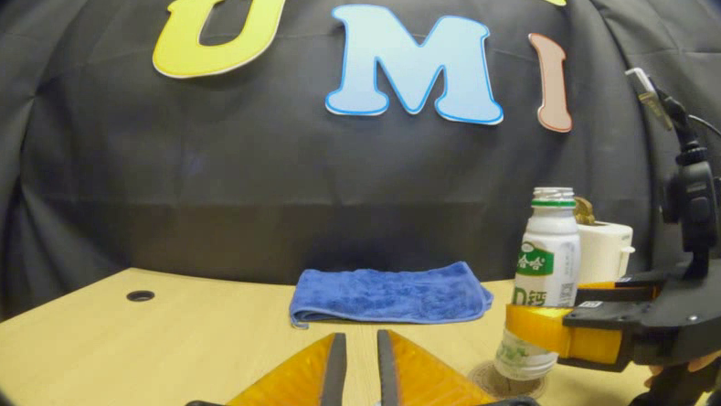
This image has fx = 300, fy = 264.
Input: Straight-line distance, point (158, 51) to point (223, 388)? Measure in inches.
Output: Estimated: 30.1 in.
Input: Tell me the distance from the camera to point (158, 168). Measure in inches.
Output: Roughly 20.5 in.
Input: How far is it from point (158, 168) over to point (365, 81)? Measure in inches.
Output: Somewhere around 19.5 in.
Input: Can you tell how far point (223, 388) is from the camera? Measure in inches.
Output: About 9.3 in.
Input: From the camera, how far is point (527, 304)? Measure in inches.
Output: Estimated at 8.2 in.
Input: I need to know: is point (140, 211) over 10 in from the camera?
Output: Yes
